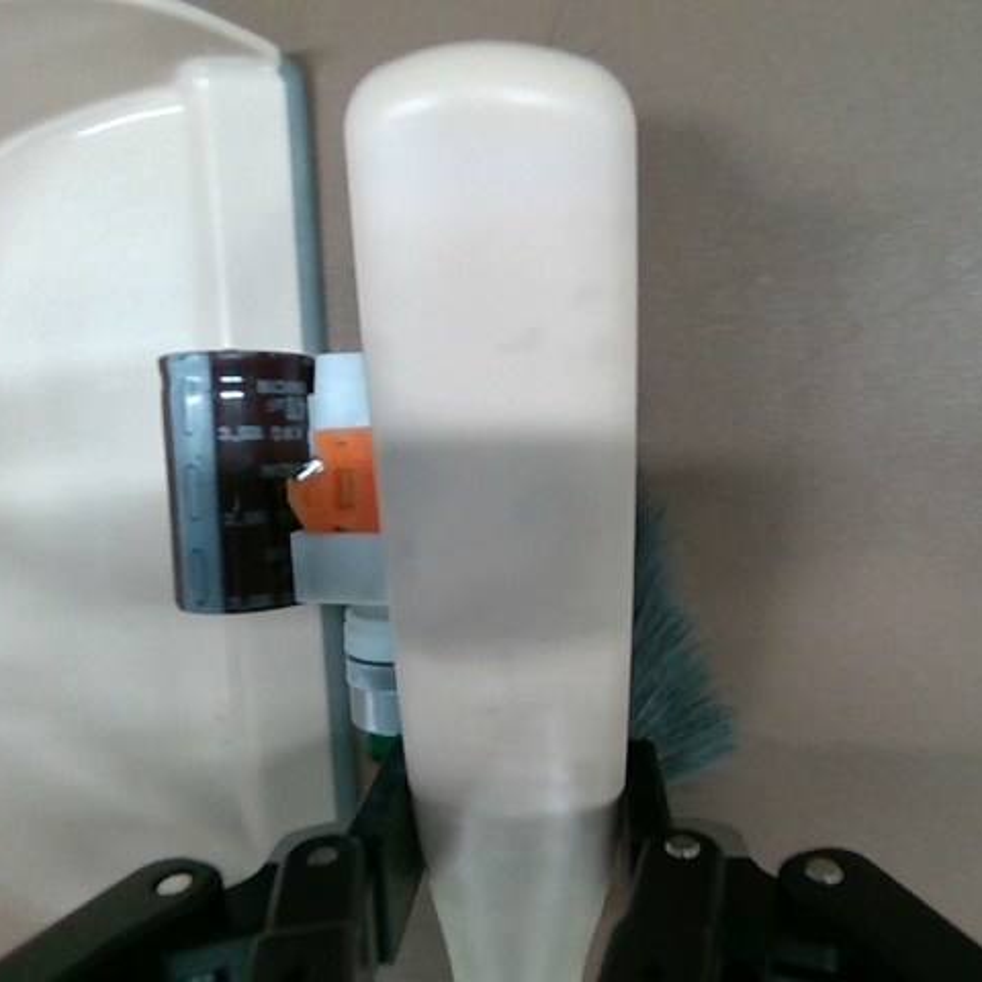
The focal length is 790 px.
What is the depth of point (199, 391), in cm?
14.1
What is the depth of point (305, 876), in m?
0.111
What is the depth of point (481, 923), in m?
0.136
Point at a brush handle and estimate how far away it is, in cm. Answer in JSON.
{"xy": [489, 152], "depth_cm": 10.0}
